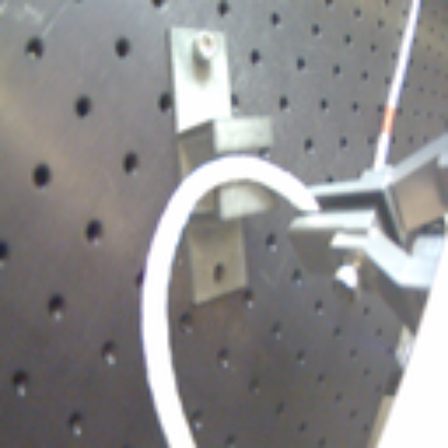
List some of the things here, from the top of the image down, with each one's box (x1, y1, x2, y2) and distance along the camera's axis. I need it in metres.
- metal bracket: [168, 28, 276, 304]; 0.147 m
- metal screw: [192, 32, 217, 63]; 0.148 m

